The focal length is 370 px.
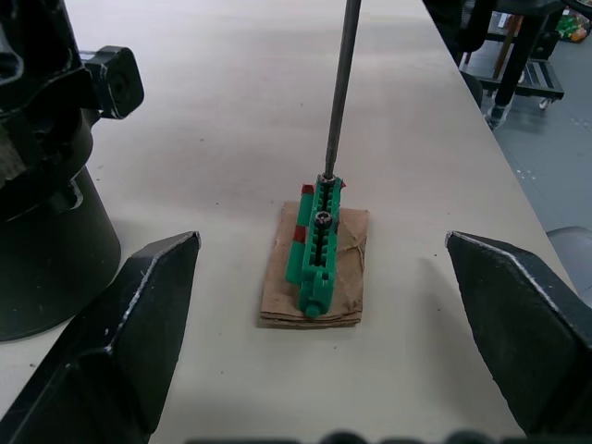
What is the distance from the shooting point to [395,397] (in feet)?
0.266

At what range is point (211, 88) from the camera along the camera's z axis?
0.192 metres

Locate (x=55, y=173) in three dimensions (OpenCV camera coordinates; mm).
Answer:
(-48, -9, 72)

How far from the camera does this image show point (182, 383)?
0.082 meters

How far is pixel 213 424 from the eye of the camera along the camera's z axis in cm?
7.6

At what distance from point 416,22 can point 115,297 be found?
302 mm

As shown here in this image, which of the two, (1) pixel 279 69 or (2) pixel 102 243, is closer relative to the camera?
(2) pixel 102 243

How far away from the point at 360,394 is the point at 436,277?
1.66 inches

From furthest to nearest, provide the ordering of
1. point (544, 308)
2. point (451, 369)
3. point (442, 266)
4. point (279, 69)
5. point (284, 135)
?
point (279, 69), point (284, 135), point (442, 266), point (451, 369), point (544, 308)

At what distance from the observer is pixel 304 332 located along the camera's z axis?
0.092 meters

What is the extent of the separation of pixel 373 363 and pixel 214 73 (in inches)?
7.05

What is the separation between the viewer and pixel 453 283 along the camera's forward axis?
0.104 meters

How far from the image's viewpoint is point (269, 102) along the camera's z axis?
0.181m

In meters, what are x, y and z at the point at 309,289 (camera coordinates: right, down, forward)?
(0.003, 0.017, 0.091)

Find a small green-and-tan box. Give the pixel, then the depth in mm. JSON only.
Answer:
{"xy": [318, 254], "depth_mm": 97}

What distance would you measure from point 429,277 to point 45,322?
0.103m

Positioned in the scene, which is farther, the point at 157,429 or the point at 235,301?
the point at 235,301

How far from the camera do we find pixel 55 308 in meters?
0.091
